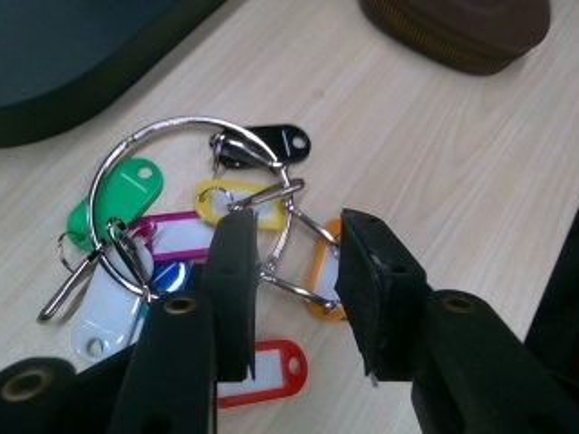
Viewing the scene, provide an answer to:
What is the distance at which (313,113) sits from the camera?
20.2 centimetres

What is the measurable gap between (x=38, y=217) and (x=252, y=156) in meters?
0.095

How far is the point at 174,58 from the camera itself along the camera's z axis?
19.1cm

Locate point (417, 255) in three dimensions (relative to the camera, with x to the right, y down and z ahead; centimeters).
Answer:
(6.0, 1.9, 19.2)

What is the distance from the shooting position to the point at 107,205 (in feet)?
0.522

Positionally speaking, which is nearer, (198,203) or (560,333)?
(198,203)

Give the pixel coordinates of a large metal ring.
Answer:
(178, 122)

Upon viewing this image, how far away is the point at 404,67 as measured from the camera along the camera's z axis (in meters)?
0.227

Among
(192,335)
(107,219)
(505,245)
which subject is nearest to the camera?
(192,335)

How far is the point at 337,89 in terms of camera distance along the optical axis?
0.210 m

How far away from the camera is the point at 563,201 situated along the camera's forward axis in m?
0.224

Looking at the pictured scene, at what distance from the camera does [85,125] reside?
0.558ft

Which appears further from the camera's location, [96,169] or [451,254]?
[451,254]

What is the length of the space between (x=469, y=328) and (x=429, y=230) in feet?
0.454

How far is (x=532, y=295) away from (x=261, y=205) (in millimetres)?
140

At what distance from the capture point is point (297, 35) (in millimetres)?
215

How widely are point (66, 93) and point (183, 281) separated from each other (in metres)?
0.088

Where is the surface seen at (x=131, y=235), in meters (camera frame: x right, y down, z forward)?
(-0.065, 0.008, 0.155)

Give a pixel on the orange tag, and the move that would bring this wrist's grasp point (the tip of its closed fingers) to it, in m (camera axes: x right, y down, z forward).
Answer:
(324, 273), offset (0.014, 0.019, 0.064)
